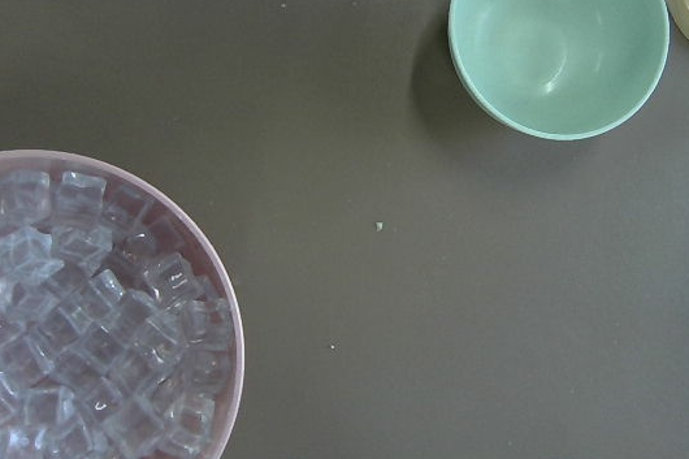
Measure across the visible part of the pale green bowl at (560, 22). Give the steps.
Real size: about 13.4 cm
Edges: (449, 27), (668, 27)
Apparent size = 668 - 449 = 219 px
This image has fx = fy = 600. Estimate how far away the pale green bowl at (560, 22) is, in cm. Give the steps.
Distance from the camera = focal length * real size / apparent size = 600 * 13.4 / 219 = 36.7 cm
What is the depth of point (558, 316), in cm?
40.2
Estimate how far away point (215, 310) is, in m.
0.30
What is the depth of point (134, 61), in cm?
38.2
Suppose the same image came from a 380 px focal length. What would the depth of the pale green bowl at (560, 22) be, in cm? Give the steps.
Distance from the camera = focal length * real size / apparent size = 380 * 13.4 / 219 = 23.3 cm
